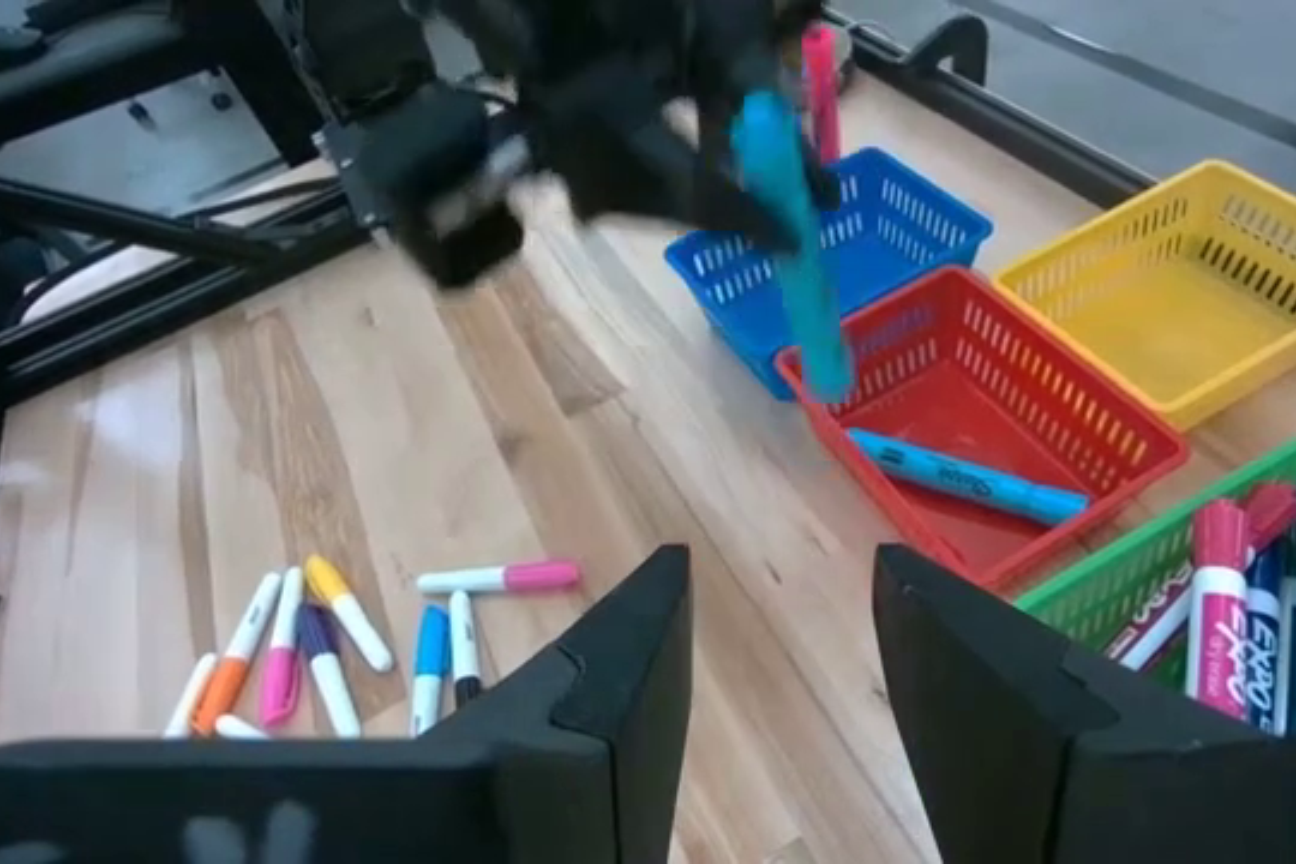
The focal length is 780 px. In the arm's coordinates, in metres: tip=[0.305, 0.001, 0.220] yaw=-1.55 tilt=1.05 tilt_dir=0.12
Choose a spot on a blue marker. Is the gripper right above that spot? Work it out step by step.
Blue marker: at (790, 241)
Spot straight below the gripper: below the image
Offset right in the image: about 0.006 m
Offset up in the image: about 0.141 m
Image right, in the arm's axes = (cos(yaw), sin(yaw)) = (cos(-1.55), sin(-1.55)) = (0.021, -1.000)
Image up, in the arm's axes = (-sin(yaw), cos(yaw)) = (1.000, 0.021)
Move = offset right * image right + offset up * image up = 0.006 * (0.021, -1.000) + 0.141 * (1.000, 0.021) = (0.141, -0.003) m
New position = tip + move = (0.305, 0.001) + (0.141, -0.003) = (0.446, -0.002) m
Distance to move = sqrt(0.141^2 + (-0.003)^2) = 0.141 m
Lined up (within 0.02 m)? 0.141 >= 0.02, so no
